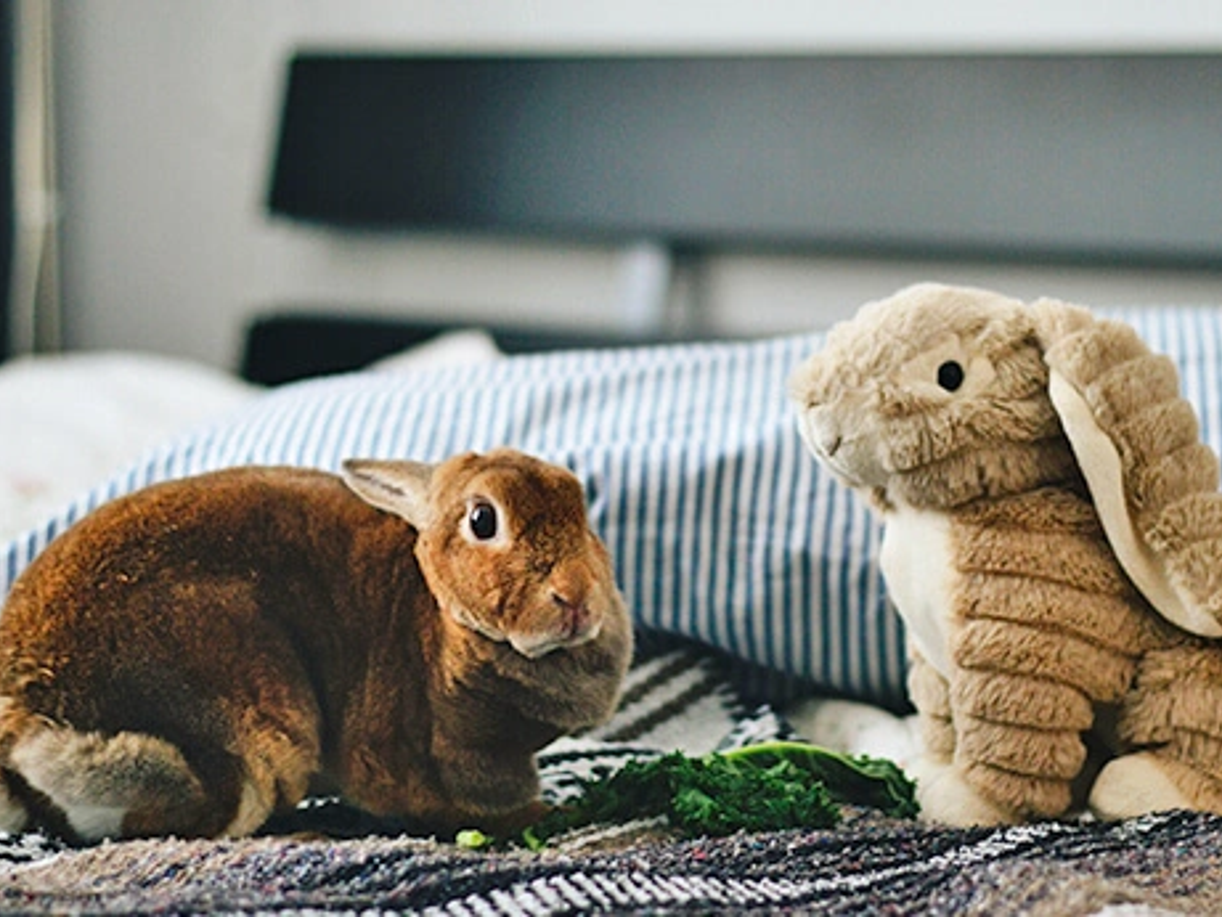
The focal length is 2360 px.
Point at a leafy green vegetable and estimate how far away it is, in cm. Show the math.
Pixel: (735, 791)
Edges: (523, 833), (905, 780)
Size in the image = √((905 - 523)² + (833 - 780)²) = 386 px
True size ≈ 17.0 cm
Distance from the camera = focal length × true size / size in the image = 2360 × 17.0 / 386 = 103.9 cm
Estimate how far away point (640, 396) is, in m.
1.32
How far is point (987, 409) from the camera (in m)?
1.03
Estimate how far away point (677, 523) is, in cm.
123.9
